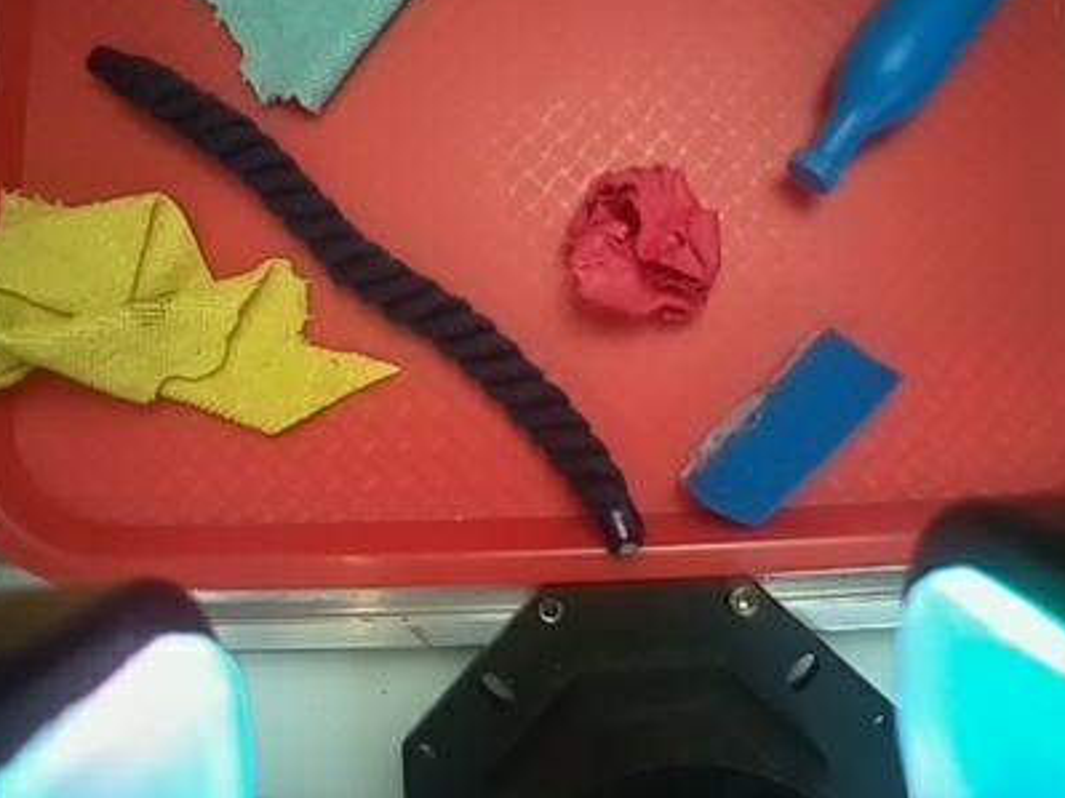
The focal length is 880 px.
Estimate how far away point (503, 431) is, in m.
0.284
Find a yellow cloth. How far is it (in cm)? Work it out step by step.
Location: (105, 310)
Edges: (130, 401), (158, 192)
Size in pixels = √((158 - 130)² + (401 - 192)²) = 211 px
Physical size ≈ 6.7 cm
Depth = focal length × physical size / size in pixels = 880 × 6.7 / 211 = 27.9 cm
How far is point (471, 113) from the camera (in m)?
0.296
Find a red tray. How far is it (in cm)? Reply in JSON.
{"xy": [1052, 28], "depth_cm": 30.2}
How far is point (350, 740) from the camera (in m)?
0.273
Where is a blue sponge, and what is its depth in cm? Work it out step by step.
Location: (791, 423)
Edges: (711, 508), (865, 353)
Size in pixels = √((865 - 711)² + (508 - 353)²) = 218 px
Physical size ≈ 6.7 cm
Depth = focal length × physical size / size in pixels = 880 × 6.7 / 218 = 27.0 cm
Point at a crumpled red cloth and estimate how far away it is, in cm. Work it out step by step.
Location: (644, 241)
Edges: (567, 245), (719, 245)
Size in pixels = 719 - 567 = 152 px
Physical size ≈ 4.6 cm
Depth = focal length × physical size / size in pixels = 880 × 4.6 / 152 = 26.6 cm
